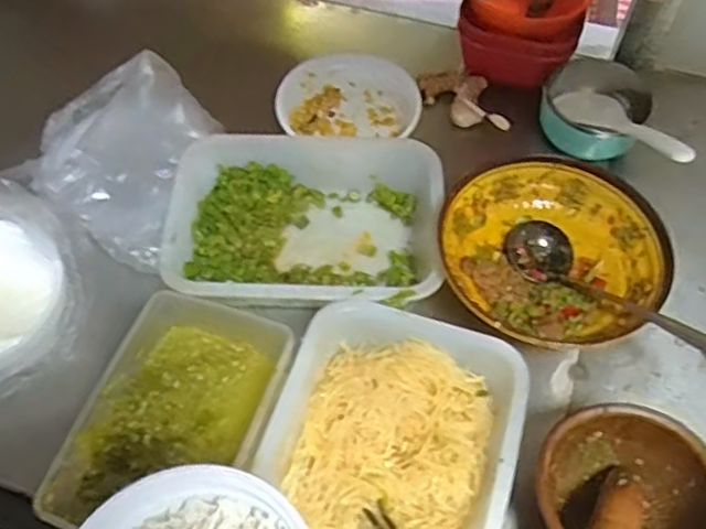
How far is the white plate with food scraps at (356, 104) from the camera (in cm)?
89.4
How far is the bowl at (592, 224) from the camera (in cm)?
73.8
